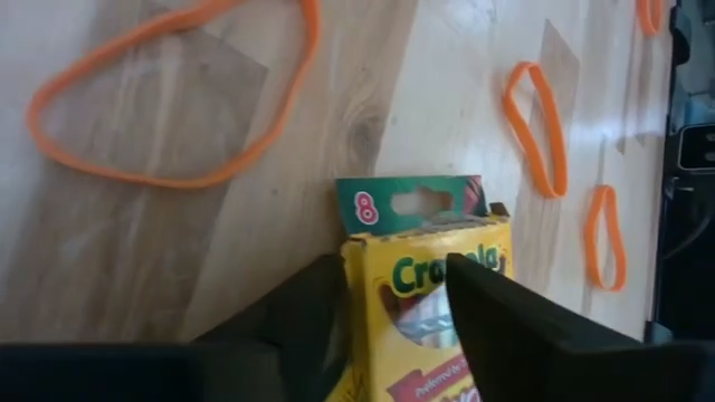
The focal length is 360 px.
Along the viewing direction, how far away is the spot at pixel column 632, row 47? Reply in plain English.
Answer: Depth: 26.1 cm.
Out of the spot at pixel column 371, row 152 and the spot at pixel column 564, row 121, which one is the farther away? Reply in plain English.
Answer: My answer is the spot at pixel column 564, row 121.
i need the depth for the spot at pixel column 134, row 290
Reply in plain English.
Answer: Its depth is about 7.7 cm.
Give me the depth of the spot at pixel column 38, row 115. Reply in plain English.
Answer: Somewhere near 6.7 cm.
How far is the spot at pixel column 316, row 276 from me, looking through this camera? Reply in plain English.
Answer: 8.7 cm.
